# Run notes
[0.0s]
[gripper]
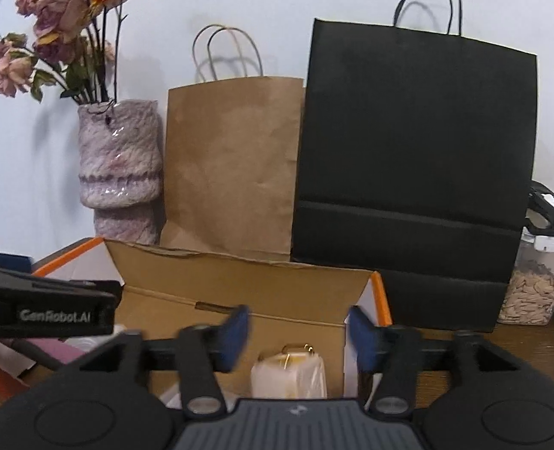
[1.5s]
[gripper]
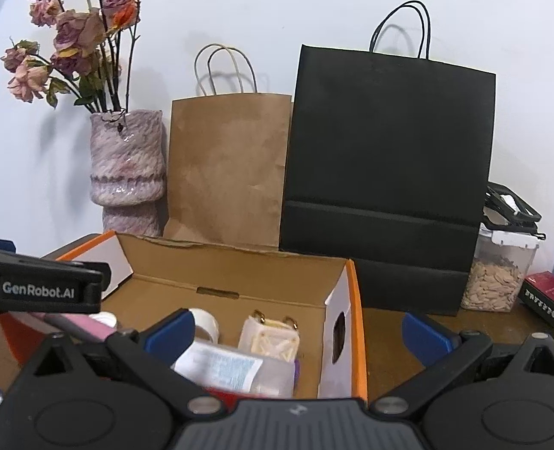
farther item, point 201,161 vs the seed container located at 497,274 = point 201,161
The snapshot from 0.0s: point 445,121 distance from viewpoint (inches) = 10.5
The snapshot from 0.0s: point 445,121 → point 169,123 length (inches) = 14.1
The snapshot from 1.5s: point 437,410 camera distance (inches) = 1.9
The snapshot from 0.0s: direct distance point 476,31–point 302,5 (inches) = 9.5
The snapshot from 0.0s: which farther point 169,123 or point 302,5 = point 169,123
